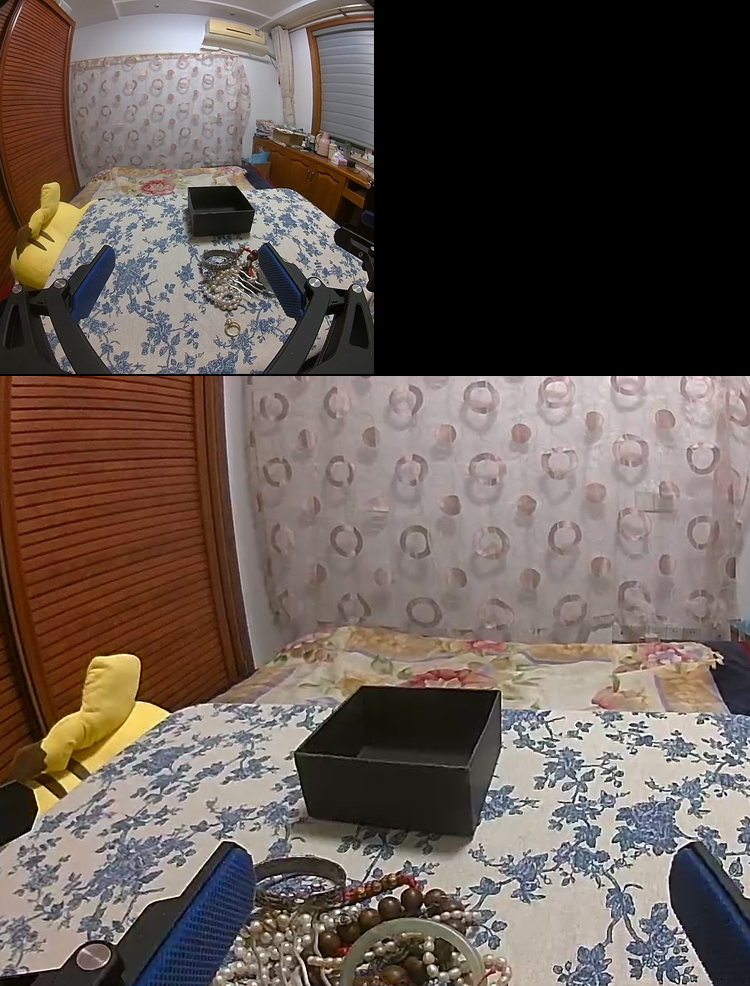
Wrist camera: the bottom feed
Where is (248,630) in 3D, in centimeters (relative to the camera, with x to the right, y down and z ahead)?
(-64.3, -25.1, 252.5)

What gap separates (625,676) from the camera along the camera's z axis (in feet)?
4.036

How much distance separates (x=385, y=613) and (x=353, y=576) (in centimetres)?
23.0

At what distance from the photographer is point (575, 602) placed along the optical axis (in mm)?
2103

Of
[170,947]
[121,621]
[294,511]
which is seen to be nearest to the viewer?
[170,947]

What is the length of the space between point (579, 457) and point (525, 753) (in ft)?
6.261

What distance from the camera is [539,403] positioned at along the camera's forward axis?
185.1 centimetres

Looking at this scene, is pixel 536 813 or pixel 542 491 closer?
pixel 536 813

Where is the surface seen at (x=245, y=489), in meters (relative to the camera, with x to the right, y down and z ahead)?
(-0.658, -0.930, 2.346)

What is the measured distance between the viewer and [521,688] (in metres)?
1.256

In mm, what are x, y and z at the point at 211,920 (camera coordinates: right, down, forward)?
(-34, 46, 90)

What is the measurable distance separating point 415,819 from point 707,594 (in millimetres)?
2117

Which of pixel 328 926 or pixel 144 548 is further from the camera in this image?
pixel 144 548

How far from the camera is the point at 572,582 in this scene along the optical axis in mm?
2076

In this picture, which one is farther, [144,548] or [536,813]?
[144,548]

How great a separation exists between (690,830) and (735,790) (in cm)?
7.0

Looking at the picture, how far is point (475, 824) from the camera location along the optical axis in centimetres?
33.2

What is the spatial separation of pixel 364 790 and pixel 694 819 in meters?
0.237

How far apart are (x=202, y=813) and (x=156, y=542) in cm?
101.8

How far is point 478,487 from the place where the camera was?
2.059 m

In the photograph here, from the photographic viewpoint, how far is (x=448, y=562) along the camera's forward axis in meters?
2.209

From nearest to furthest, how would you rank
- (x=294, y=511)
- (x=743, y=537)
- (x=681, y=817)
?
1. (x=681, y=817)
2. (x=743, y=537)
3. (x=294, y=511)

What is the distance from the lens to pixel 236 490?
2305 mm
